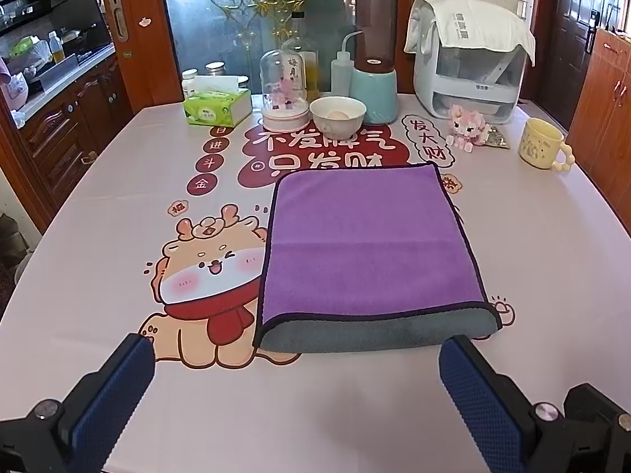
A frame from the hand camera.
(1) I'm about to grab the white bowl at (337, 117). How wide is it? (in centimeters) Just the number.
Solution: 9.5
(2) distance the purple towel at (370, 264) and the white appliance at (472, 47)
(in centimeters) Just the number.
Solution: 52.5
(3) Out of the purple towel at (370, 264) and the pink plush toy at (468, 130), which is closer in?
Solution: purple towel
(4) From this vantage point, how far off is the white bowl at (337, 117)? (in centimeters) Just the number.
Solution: 65.8
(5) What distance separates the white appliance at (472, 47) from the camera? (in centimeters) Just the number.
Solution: 55.3
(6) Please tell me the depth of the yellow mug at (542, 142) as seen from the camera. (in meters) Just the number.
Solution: 0.538
